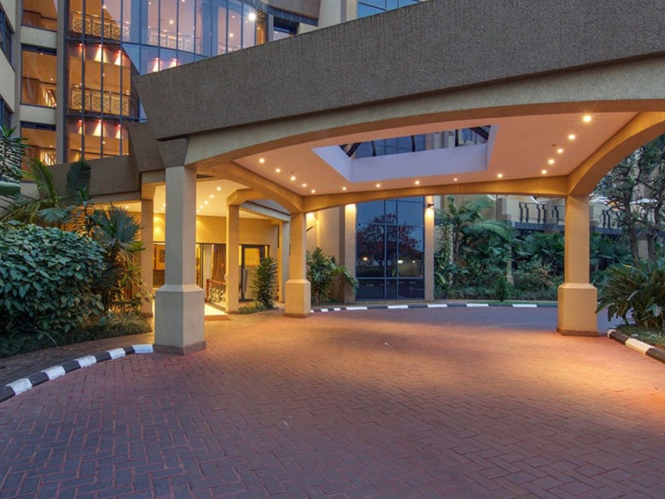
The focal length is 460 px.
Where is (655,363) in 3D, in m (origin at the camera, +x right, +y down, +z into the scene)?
(5.17, 1.88, 8.24)

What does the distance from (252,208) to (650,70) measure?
37.7 ft

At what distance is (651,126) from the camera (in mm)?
6945

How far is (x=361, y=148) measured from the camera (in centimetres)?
2218

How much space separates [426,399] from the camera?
565 centimetres

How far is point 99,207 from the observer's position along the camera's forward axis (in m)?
11.7

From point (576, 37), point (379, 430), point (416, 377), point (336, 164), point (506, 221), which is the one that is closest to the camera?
point (379, 430)

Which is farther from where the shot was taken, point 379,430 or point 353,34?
point 353,34

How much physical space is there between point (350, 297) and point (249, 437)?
49.5ft

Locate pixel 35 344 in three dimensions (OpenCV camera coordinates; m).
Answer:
(-5.44, 1.73, 7.65)

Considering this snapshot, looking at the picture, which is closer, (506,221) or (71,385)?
(71,385)

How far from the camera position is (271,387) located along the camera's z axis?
5943 millimetres

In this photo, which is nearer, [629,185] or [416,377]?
[416,377]

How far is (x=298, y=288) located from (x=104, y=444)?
33.9ft

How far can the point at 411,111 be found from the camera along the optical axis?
6.45 metres

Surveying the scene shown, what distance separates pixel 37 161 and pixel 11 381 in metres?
6.79

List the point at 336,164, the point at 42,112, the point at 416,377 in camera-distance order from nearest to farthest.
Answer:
the point at 416,377 → the point at 336,164 → the point at 42,112

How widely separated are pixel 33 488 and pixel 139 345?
530cm

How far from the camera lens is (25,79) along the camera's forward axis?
1860cm

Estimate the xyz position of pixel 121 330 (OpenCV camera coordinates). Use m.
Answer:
(-4.73, 1.79, 9.55)

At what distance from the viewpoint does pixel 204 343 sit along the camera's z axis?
837cm

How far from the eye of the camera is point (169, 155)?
26.3 ft

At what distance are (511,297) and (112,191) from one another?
18489mm
